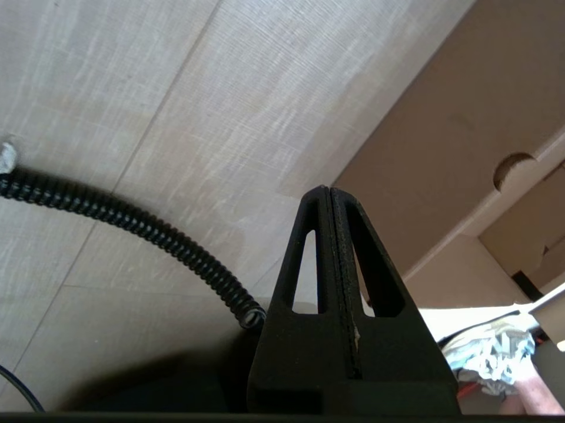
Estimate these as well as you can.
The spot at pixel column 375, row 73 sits 28.4 cm from the camera.
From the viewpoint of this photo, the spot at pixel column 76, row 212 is 26.8 cm away.
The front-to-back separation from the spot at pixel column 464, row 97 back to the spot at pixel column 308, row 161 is 6.8 cm.
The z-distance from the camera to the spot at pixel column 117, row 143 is 26.1 cm.
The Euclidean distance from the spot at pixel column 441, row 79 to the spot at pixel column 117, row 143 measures 23.3 cm.
